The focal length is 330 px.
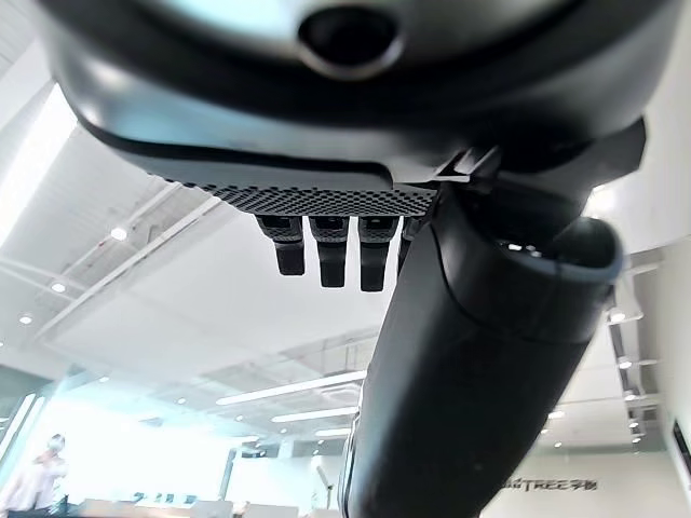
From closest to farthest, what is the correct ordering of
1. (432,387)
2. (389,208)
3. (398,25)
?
(398,25)
(432,387)
(389,208)

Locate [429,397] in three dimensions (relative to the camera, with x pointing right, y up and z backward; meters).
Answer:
(0.014, -0.026, -0.066)

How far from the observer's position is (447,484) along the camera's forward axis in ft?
0.246

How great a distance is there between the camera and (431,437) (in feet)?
0.237

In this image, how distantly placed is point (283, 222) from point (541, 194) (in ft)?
0.287

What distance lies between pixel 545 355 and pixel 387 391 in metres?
0.035

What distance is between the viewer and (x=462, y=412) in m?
0.067

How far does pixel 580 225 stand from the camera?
6.6 cm

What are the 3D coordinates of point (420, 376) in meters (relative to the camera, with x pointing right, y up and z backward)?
(0.012, -0.021, -0.065)

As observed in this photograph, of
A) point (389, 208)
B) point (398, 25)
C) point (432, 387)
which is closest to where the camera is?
point (398, 25)

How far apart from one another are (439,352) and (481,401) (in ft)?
0.046

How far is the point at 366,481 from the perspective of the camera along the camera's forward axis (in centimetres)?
8.3

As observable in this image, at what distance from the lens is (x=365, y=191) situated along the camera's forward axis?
0.262ft

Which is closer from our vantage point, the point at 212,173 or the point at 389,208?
the point at 212,173

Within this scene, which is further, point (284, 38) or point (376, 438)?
point (376, 438)

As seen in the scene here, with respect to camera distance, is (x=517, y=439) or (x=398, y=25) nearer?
(x=398, y=25)

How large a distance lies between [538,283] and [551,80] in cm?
3.1

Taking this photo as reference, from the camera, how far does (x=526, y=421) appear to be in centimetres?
6.8

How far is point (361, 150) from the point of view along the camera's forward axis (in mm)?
61

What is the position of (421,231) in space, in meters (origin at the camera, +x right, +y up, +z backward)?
(0.013, 0.009, -0.072)

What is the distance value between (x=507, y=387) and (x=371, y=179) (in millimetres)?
49

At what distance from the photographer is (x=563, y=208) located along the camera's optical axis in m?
0.061

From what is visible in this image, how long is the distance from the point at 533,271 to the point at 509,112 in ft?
0.086
